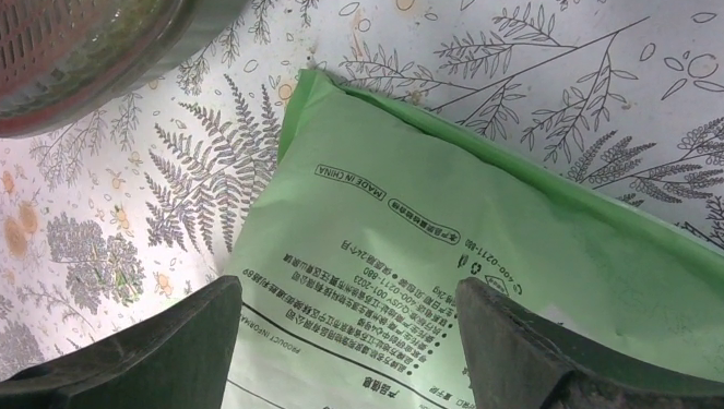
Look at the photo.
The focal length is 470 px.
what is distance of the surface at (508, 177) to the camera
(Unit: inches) About 7.2 inches
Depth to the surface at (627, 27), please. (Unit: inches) About 6.8 inches
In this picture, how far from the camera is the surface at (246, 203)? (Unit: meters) About 0.282 meters
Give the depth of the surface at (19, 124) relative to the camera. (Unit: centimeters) About 26.8 centimeters
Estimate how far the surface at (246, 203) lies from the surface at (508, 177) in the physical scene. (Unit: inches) About 6.3 inches
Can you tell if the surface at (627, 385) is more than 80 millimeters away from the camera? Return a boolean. False
